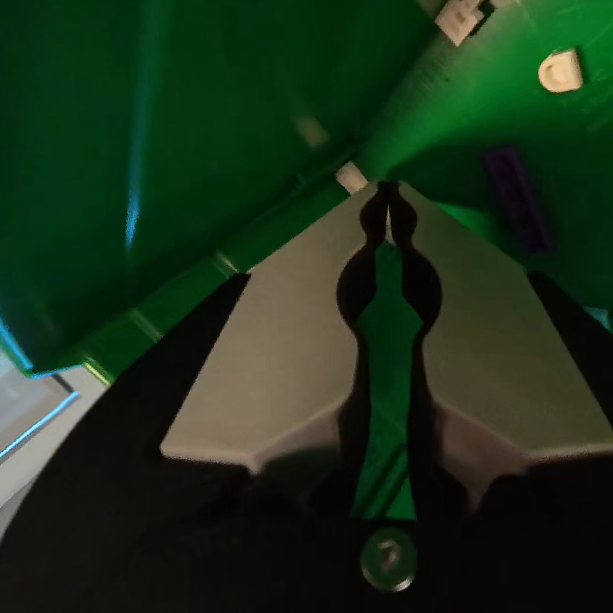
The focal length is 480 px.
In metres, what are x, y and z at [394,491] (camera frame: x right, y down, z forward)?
(0.028, 0.053, 0.149)

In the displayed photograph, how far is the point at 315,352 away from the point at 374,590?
0.037 meters

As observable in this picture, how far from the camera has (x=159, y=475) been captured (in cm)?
7.0

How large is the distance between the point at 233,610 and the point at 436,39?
111mm

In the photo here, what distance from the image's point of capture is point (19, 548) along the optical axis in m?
0.066

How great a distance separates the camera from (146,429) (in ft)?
0.248

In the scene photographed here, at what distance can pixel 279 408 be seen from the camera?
0.075m

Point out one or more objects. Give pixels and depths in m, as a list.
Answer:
- purple plate [518, 198]: 0.114 m
- white half-round [561, 69]: 0.086 m

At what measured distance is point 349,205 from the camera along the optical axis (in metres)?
0.115

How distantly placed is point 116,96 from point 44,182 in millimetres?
15

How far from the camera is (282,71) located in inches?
2.84

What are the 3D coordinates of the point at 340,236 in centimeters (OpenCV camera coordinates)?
(0.8, -1.7, 10.5)

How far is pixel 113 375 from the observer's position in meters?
0.136

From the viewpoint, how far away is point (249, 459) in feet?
0.228
